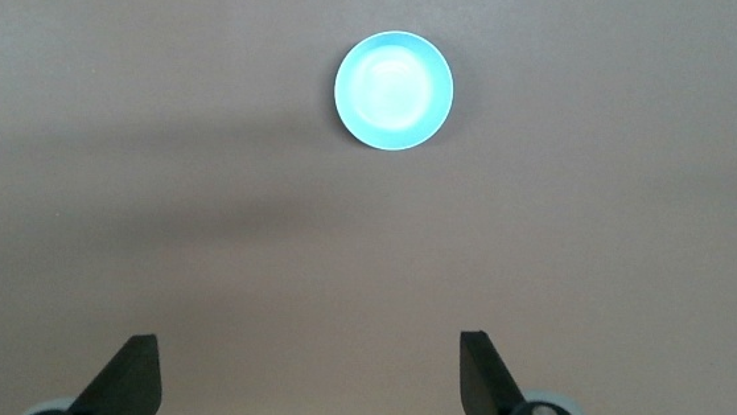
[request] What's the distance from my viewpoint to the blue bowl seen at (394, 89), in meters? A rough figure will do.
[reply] It's about 0.55 meters away.
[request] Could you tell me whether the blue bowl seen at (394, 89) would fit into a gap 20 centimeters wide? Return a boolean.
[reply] True
